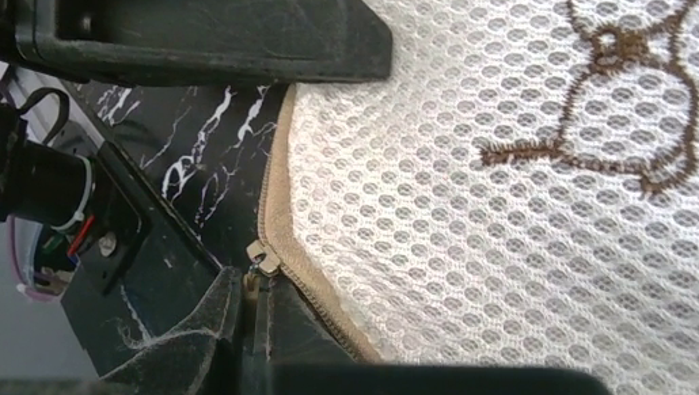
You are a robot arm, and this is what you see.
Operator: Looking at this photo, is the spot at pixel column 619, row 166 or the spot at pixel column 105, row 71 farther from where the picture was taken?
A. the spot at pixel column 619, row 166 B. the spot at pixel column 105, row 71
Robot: B. the spot at pixel column 105, row 71
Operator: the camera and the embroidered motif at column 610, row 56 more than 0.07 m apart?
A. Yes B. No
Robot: A. Yes
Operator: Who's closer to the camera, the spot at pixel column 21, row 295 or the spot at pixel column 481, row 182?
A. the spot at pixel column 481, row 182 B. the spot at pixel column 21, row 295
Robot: A. the spot at pixel column 481, row 182
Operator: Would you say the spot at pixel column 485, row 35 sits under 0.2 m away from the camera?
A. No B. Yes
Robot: B. Yes
